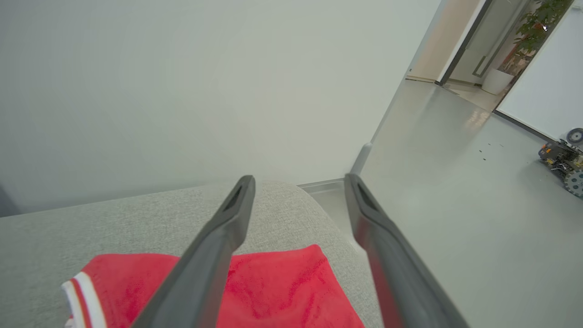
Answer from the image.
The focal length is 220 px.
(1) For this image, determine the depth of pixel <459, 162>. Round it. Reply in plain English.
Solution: The image puts pixel <459, 162> at a depth of 149 cm.
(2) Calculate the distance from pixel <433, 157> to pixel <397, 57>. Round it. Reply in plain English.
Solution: distance from pixel <433, 157> to pixel <397, 57> is roughly 107 cm
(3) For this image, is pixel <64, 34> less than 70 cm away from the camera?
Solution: Yep
